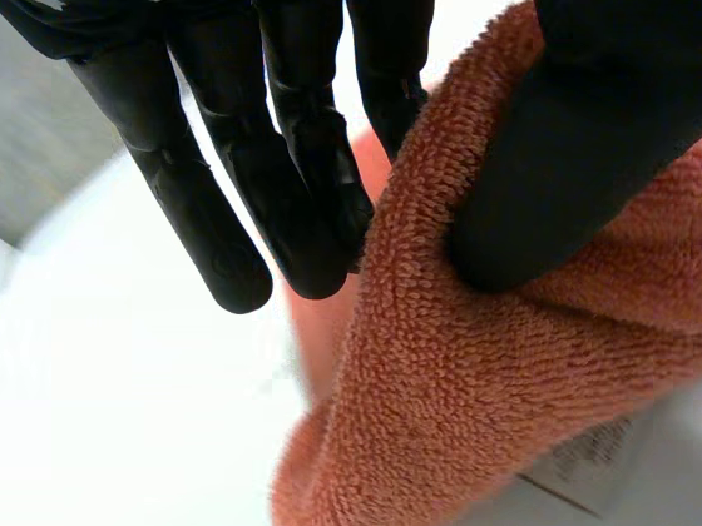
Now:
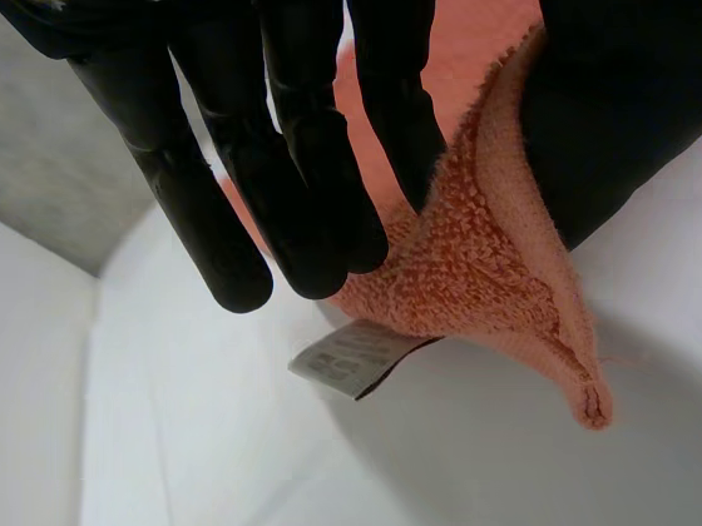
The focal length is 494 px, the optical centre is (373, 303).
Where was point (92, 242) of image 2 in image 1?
[17, 213]
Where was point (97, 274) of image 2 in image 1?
[16, 245]
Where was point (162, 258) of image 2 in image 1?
[70, 248]
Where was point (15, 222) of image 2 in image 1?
out of view
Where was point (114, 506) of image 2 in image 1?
out of view
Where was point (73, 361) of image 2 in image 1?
out of view
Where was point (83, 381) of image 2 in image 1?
out of view
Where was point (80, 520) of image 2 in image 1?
out of view
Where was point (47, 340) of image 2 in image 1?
out of view
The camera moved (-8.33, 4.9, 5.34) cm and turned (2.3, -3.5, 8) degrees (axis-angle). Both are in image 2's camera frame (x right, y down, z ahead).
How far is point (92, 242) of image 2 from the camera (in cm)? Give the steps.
Same point in image 1: (17, 213)
Lens distortion: small
Without the rotation = (17, 213) rotated by (-2.3, 3.5, -8) degrees = (55, 282)
Disparity in y = 282 - 242 = 40 px
Pixels from centre = 282 - 303 = -21 px
Depth = (focal length × move down - pixels from centre × move ahead) / disparity = (494 × 4.9 - (-21) × 5.34) / 40 = (2420.6 - (-112.14)) / 40 = 2532.74 / 40 = 63.3 cm
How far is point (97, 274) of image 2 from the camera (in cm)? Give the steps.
Same point in image 1: (16, 245)
Lens distortion: small
Without the rotation = (16, 245) rotated by (-2.3, 3.5, -8) degrees = (58, 313)
Disparity in x = 58 - 97 = -39 px
Pixels from centre = 58 - 373 = -315 px
Depth = (focal length × move right - pixels from centre × move ahead) / disparity = (494 × (-8.33) - (-315) × 5.34) / (-39) = (-4115.02 - (-1682.1)) / (-39) = -2432.92 / (-39) = 62.4 cm
